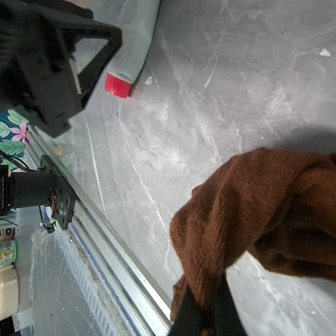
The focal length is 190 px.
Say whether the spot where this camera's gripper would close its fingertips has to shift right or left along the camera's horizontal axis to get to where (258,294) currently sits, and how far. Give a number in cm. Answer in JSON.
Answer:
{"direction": "right", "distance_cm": 5.0}

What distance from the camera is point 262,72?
0.128m

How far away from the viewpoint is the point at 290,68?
11.4cm

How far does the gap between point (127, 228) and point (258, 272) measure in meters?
0.171

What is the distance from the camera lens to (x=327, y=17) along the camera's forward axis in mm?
98

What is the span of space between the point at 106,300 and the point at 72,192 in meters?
0.180

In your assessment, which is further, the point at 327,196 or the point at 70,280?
the point at 70,280

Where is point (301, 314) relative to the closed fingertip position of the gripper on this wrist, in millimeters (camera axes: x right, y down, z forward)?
(69, 39, 15)

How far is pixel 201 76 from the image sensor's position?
16.9cm

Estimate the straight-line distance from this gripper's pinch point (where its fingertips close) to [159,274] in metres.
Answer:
0.132

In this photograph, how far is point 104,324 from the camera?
0.962 ft

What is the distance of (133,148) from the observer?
249 mm

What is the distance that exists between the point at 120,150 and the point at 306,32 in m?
0.229

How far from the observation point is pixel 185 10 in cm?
18.4

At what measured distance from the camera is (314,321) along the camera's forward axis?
0.343 feet

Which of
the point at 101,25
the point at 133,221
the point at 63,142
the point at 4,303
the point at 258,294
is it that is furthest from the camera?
the point at 4,303

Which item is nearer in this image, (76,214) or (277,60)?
(277,60)

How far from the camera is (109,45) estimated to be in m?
0.172

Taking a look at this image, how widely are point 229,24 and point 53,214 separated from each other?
488mm

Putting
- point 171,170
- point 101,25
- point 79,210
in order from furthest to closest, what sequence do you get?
point 79,210, point 171,170, point 101,25

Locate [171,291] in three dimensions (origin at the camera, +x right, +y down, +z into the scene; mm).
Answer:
(5, 118, 197)

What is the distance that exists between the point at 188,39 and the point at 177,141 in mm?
93

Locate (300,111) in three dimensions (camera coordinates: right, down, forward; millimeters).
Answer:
(86, -35, 110)

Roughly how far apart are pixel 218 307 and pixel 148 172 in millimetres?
174

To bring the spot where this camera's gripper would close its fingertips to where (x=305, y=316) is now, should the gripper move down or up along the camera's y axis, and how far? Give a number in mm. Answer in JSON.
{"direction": "down", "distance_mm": 40}

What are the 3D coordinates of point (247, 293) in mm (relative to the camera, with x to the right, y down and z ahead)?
(61, 89, 137)

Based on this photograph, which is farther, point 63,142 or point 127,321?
point 63,142
